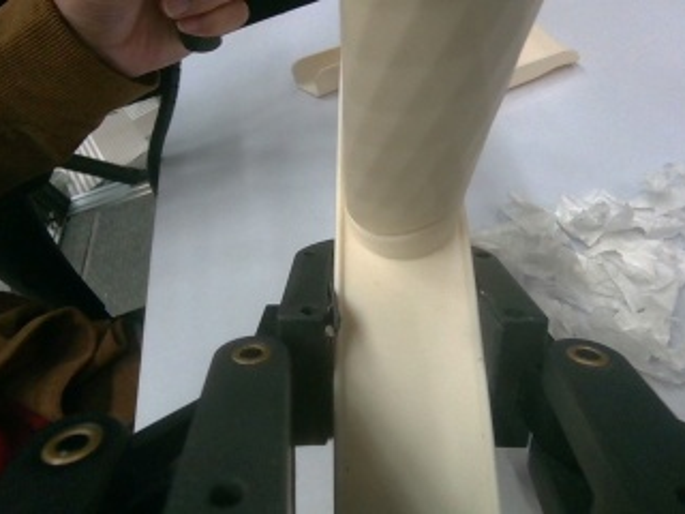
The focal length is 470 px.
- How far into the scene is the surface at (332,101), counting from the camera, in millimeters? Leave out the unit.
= 365
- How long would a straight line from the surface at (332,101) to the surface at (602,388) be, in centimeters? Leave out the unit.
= 33.6
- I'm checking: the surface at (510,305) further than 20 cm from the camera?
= no
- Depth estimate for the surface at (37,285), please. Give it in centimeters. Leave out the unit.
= 46.2
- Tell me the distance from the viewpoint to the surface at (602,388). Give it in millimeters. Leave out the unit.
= 63
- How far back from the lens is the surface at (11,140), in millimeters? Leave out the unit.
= 287
